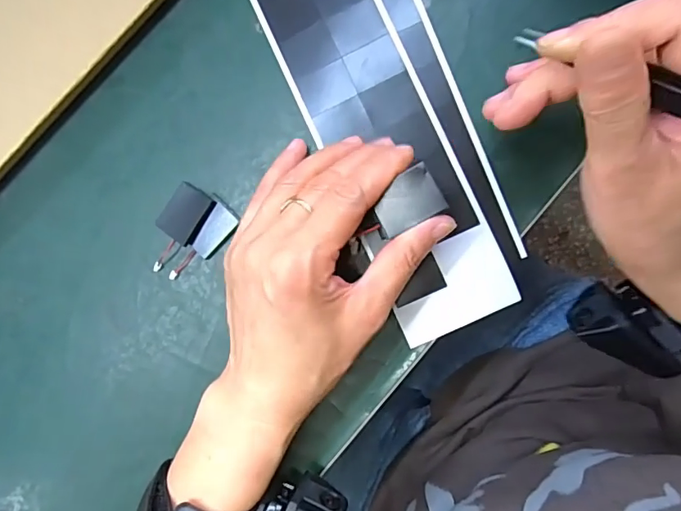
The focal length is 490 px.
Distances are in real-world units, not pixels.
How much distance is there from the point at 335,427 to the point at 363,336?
0.258 feet

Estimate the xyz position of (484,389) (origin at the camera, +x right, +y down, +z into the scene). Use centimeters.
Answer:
(11.1, 10.4, 38.7)

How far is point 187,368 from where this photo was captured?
28.8cm

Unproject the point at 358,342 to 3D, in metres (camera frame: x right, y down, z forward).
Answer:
(0.008, 0.041, 0.235)

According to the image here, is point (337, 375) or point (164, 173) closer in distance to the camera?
point (337, 375)

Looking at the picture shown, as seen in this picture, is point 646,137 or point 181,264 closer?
point 646,137

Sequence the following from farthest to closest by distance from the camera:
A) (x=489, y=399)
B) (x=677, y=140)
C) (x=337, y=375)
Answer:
(x=489, y=399) > (x=337, y=375) > (x=677, y=140)

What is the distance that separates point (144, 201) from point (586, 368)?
14.54 inches

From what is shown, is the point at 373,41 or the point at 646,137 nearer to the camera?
the point at 646,137

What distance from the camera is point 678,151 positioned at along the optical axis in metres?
0.191

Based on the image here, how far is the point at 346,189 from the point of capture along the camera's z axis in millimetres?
224

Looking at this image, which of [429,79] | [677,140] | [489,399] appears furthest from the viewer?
[489,399]

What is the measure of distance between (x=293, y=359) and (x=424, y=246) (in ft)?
0.264

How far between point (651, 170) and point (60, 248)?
308 millimetres

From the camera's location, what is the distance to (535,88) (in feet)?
0.693

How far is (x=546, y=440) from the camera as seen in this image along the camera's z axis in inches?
13.73

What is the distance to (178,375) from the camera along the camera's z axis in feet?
0.948

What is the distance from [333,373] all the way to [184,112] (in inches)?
6.87

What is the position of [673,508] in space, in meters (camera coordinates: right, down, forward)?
(0.141, 0.108, 0.216)

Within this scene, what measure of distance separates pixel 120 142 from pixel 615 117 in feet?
0.843

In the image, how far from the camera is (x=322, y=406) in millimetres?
283

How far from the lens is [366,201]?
0.735 feet

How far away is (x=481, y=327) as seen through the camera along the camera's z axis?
0.415m
